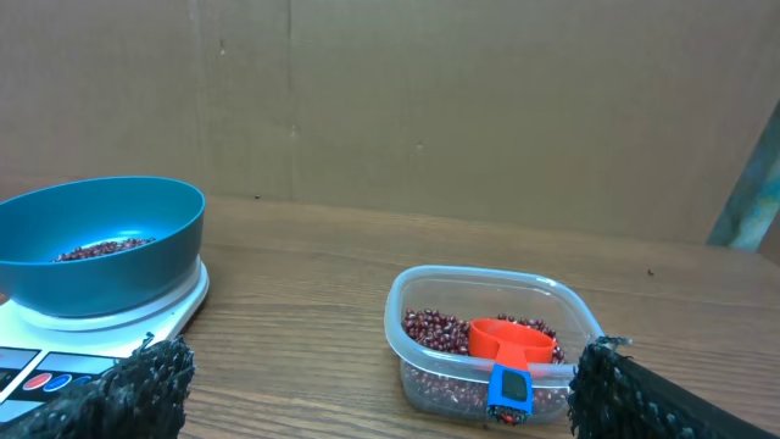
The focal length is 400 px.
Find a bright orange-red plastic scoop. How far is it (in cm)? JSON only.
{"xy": [496, 339], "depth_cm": 27.9}
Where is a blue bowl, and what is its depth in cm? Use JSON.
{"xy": [79, 214], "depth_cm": 38.6}
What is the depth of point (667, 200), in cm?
58.6
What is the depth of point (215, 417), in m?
0.28
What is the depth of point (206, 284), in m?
0.40
